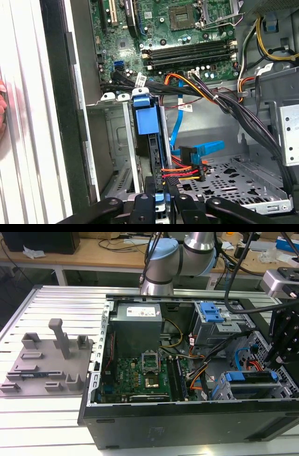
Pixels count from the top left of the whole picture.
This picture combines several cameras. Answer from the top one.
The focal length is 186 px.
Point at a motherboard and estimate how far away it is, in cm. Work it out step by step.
Location: (177, 28)
Edge pixels: (94, 41), (235, 41)
Apparent size = 235 - 94 = 141 px
Actual size ≈ 24.0 cm
Depth = focal length · actual size / apparent size = 186 · 24.0 / 141 = 31.7 cm
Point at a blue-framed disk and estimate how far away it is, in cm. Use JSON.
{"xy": [146, 119], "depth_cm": 19.1}
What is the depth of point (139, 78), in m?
0.257
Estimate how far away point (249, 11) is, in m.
0.283
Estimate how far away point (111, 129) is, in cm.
34.8
